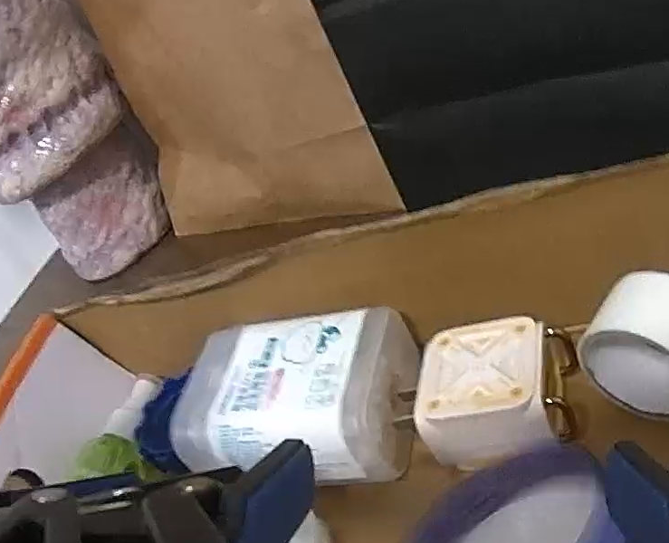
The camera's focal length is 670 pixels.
am i right that point 160,312 is further from camera than point 86,88 no
How far from the camera would you say point 82,266 is (centimeters)? Just the number. 52.1
Tell me if point 450,274 is farther away than point 13,21. no
How far from point 160,312 is point 461,163 (centimeters)? Just the number. 16.1
Find the distance between point 296,504 and the camera. [centimeters] Just the number. 12.4
